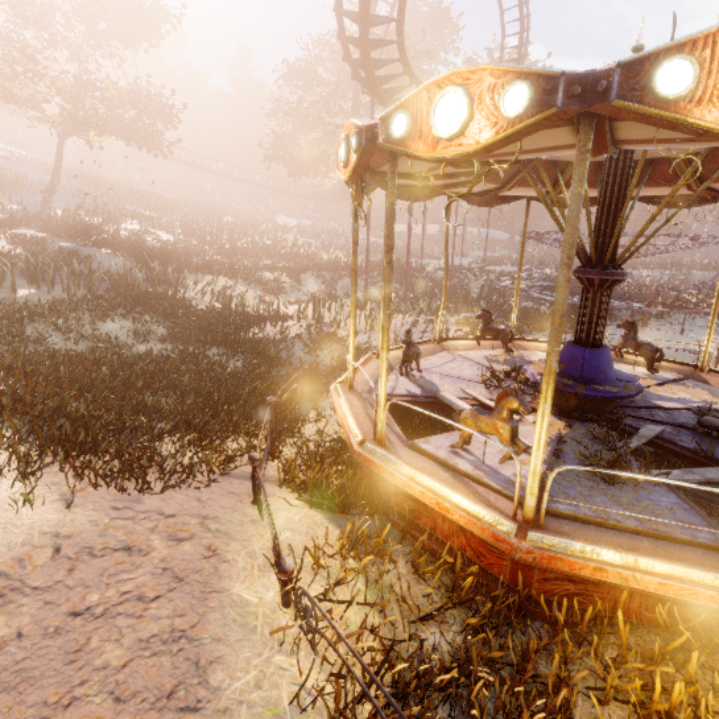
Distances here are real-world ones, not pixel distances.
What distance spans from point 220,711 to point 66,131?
110 ft

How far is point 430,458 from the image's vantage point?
526 cm

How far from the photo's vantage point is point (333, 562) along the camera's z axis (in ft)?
15.7

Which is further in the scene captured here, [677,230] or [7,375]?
[677,230]

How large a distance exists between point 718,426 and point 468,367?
398 centimetres

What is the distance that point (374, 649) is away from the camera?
12.5ft

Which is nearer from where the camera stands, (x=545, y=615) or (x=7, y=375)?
(x=545, y=615)

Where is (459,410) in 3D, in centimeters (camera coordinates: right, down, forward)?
(123, 62, 522)

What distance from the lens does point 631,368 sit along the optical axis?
29.3ft

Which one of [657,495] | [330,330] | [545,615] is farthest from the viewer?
[330,330]

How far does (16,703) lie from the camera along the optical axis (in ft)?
9.13

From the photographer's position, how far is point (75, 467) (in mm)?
5435

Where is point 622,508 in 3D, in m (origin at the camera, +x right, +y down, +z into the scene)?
(2.64, 1.48, 4.36)

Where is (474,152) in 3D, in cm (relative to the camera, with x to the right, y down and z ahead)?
(94, -170, 338)

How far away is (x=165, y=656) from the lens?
323 cm

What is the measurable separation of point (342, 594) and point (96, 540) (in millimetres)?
2587

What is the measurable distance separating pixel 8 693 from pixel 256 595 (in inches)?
70.6

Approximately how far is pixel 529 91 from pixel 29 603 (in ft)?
18.2

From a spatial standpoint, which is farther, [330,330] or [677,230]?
[677,230]

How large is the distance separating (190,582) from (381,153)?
5023mm

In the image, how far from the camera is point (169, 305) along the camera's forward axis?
14952 mm

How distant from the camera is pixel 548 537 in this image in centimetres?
368

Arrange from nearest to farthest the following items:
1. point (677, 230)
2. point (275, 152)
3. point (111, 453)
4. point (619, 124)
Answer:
point (619, 124)
point (111, 453)
point (275, 152)
point (677, 230)
